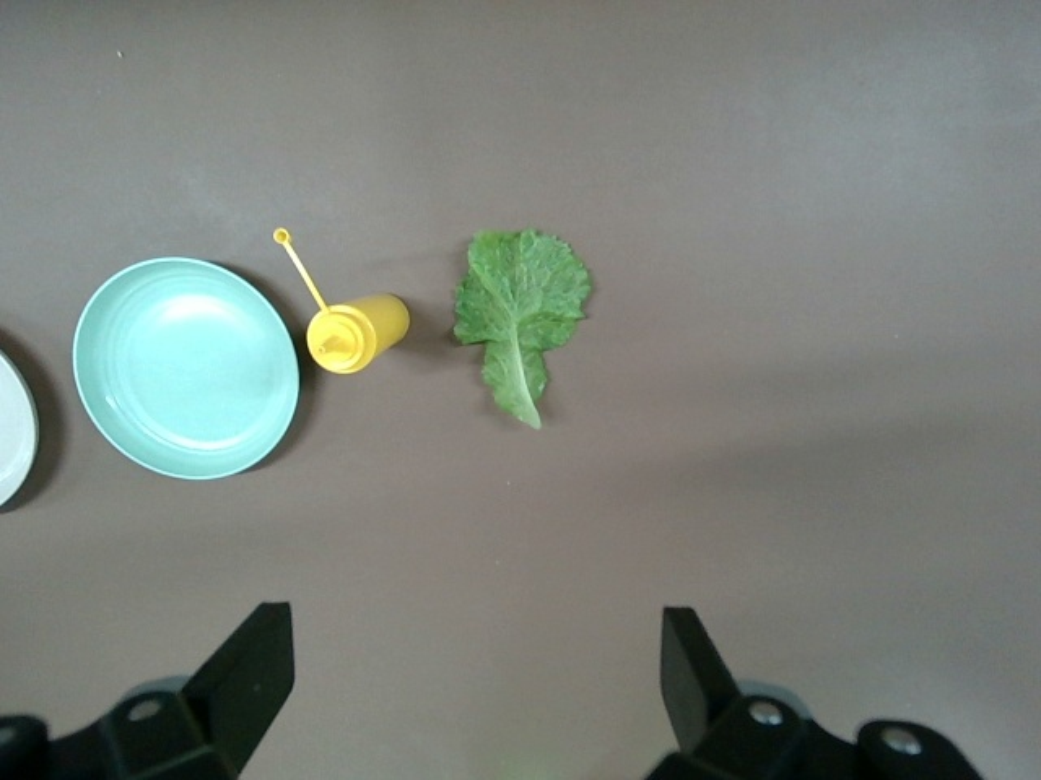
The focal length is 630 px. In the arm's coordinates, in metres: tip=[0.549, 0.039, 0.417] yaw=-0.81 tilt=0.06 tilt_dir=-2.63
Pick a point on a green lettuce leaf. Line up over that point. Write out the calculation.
Green lettuce leaf: pixel (522, 309)
Going straight down, the gripper lands at: (514, 385)
Gap right in the image ≈ 0.010 m
Gap up in the image ≈ 0.065 m
Image right, in the arm's axes = (cos(yaw), sin(yaw)) = (cos(-0.81), sin(-0.81)) = (0.689, -0.724)
Image up, in the arm's axes = (-sin(yaw), cos(yaw)) = (0.724, 0.689)
Move = gap right × image right + gap up × image up = 0.010 × (0.689, -0.724) + 0.065 × (0.724, 0.689) = (0.054, 0.038) m
New position = tip + move = (0.549, 0.039) + (0.054, 0.038) = (0.603, 0.077) m
Distance to move = √(0.054² + 0.038²) = 0.066 m
Lined up already (within 0.02 m)? 0.066 ≥ 0.02, so no
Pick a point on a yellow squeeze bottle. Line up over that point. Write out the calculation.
Yellow squeeze bottle: pixel (358, 333)
Going straight down, the gripper lands at: (514, 385)
Gap right in the image ≈ -0.100 m
Gap up in the image ≈ 0.056 m
Image right, in the arm's axes = (cos(yaw), sin(yaw)) = (cos(-0.81), sin(-0.81)) = (0.689, -0.724)
Image up, in the arm's axes = (-sin(yaw), cos(yaw)) = (0.724, 0.689)
Move = gap right × image right + gap up × image up = -0.100 × (0.689, -0.724) + 0.056 × (0.724, 0.689) = (-0.028, 0.111) m
New position = tip + move = (0.549, 0.039) + (-0.028, 0.111) = (0.521, 0.150) m
Distance to move = √((-0.028)² + 0.111²) = 0.114 m
Lined up already (within 0.02 m)? 0.114 ≥ 0.02, so no
